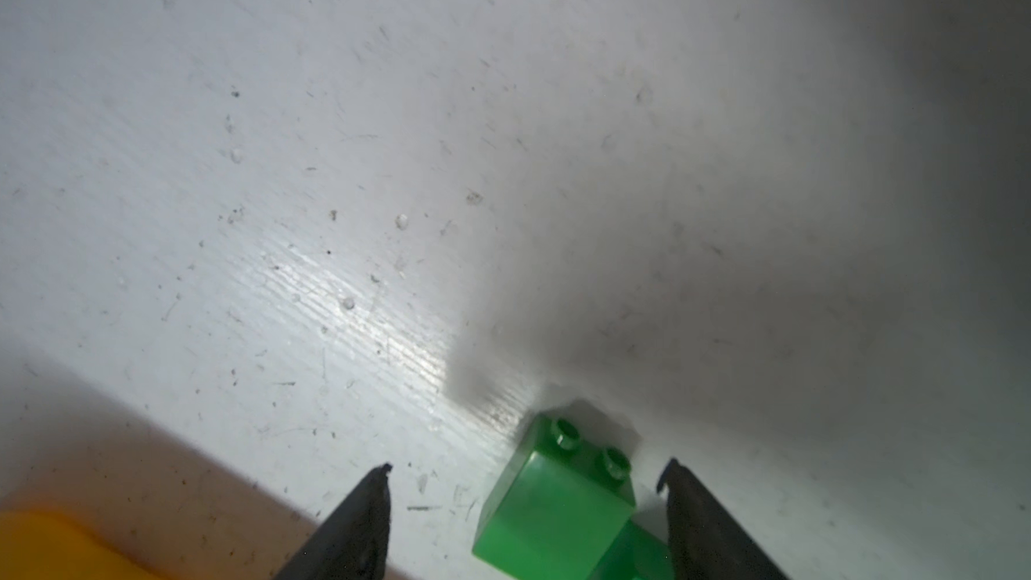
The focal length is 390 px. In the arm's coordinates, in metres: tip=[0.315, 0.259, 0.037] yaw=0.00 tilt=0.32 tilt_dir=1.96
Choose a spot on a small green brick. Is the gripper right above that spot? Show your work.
Small green brick: at (553, 518)
Where the gripper would land: (530, 458)
Error right in the image ~ 0.006 m
Error up in the image ~ -0.017 m
Image right, in the arm's axes = (cos(yaw), sin(yaw)) = (cos(0.00), sin(0.00)) = (1.000, 0.000)
Image up, in the arm's axes = (-sin(yaw), cos(yaw)) = (0.000, 1.000)
Move = error right * image right + error up * image up = 0.006 * (1.000, 0.000) + (-0.017) * (0.000, 1.000) = (0.006, -0.017) m
Goal = tip + move = (0.315, 0.259) + (0.006, -0.017) = (0.321, 0.242) m
Length of the move = sqrt(0.006**2 + (-0.017)**2) = 0.018 m
Lined up (within 0.02 m)? 0.018 < 0.02, so yes
